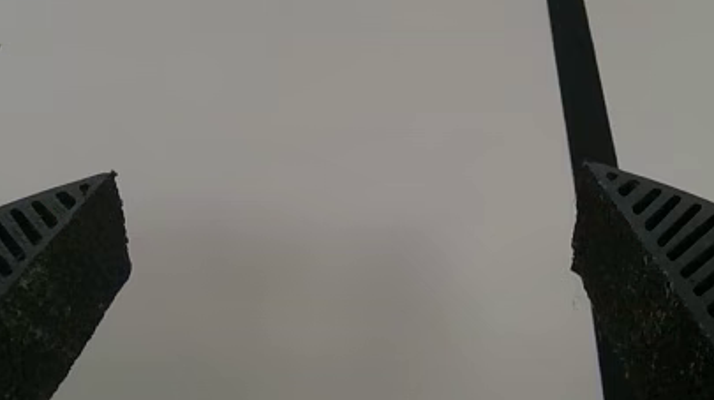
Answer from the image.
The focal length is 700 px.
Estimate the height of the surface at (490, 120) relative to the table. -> 0.0 centimetres
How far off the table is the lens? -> 28.3 centimetres
